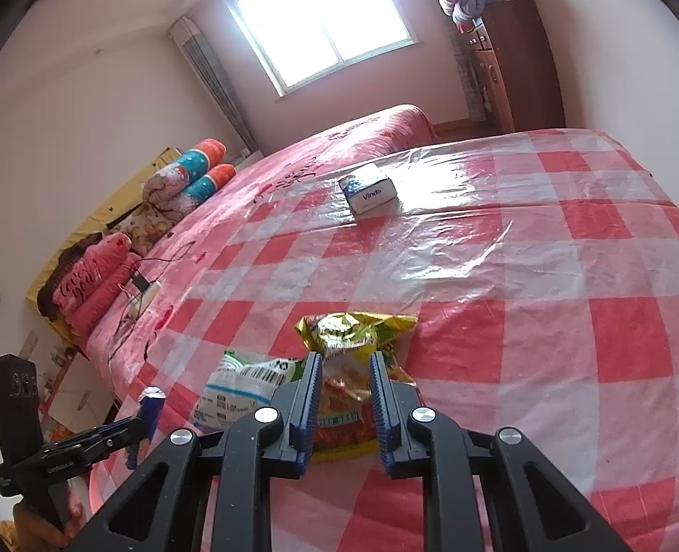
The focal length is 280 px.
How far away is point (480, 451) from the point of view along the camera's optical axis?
60mm

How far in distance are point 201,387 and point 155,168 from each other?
2.60 meters

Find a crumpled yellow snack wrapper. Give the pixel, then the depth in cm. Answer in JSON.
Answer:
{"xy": [351, 349], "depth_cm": 14.4}

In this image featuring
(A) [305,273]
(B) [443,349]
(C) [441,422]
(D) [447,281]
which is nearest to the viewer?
(C) [441,422]

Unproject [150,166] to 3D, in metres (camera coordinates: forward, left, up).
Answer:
(2.013, 1.712, 1.005)

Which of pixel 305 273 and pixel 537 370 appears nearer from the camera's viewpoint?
pixel 537 370

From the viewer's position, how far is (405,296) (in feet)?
0.65

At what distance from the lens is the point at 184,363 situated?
265 millimetres

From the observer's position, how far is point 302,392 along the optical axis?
0.09 meters

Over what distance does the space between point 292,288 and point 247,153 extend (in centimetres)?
282.6

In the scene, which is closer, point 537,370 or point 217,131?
point 537,370

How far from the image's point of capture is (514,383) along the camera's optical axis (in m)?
0.12

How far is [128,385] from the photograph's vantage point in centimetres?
50.6

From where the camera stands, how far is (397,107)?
1.34 metres

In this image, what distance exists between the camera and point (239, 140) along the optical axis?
2.80m

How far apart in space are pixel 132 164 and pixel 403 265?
8.935ft

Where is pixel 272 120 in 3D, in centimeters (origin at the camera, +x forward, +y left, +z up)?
(263.0, 71.8, 165.3)

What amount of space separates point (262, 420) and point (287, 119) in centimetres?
305.6
